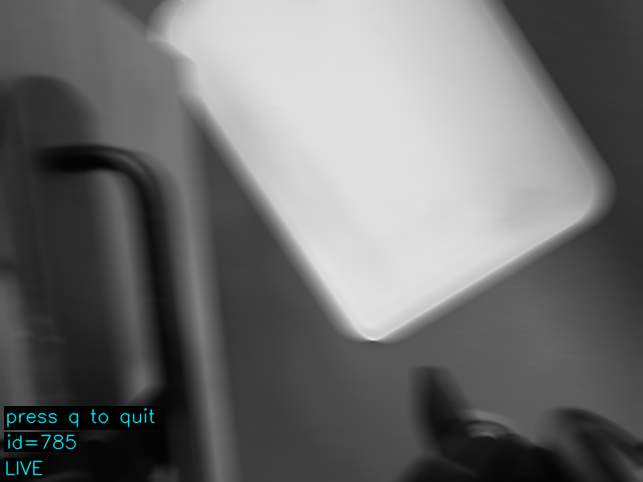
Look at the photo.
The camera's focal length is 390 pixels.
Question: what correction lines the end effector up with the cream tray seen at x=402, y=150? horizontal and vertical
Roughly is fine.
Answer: right: 8 cm; up: 11 cm

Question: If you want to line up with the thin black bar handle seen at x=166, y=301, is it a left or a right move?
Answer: left

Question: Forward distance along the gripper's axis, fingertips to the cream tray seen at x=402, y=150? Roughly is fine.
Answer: approximately 22 cm

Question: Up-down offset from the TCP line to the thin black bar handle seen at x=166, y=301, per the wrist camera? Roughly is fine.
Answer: up: 4 cm

